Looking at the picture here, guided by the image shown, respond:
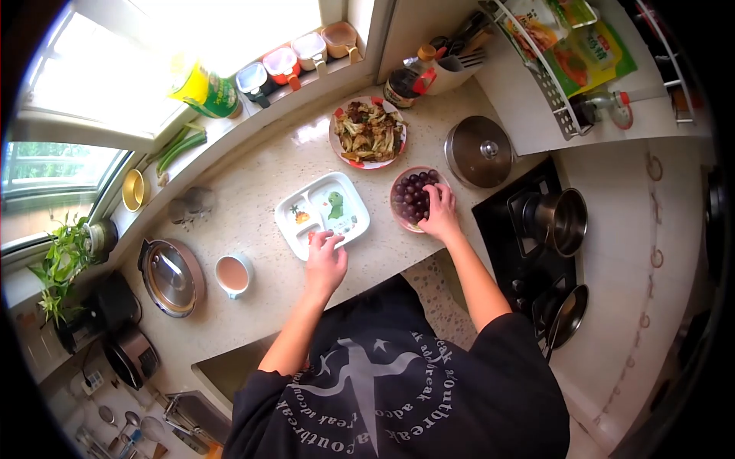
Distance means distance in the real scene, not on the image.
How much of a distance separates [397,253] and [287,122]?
486 mm

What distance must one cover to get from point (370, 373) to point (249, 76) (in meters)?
0.609

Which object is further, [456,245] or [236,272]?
[236,272]

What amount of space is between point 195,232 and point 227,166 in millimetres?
263

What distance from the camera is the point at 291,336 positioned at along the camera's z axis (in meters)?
0.404

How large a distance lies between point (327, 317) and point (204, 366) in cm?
64.7

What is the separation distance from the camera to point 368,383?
0.280m

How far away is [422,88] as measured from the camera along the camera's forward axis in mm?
528

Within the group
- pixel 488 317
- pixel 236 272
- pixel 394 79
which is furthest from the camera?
pixel 236 272

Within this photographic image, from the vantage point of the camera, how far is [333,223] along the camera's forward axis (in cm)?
65.5

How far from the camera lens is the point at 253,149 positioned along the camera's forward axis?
1.963 feet

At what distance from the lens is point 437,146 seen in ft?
2.122

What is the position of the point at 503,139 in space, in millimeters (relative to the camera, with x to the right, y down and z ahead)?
(443, -264, 606)

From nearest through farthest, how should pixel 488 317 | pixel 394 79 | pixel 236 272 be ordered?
pixel 488 317, pixel 394 79, pixel 236 272

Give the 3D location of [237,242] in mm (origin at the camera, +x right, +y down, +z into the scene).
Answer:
(-377, 55, 649)

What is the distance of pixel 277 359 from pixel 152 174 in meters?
0.586

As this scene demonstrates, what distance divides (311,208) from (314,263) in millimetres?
192

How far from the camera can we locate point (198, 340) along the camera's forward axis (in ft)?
2.190

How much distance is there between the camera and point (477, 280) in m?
0.438

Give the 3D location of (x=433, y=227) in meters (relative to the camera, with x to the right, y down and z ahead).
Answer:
(0.178, 0.009, 0.560)

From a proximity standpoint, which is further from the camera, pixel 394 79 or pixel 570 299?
pixel 570 299

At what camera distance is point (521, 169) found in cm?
66.2

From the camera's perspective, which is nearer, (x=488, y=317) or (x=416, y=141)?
(x=488, y=317)
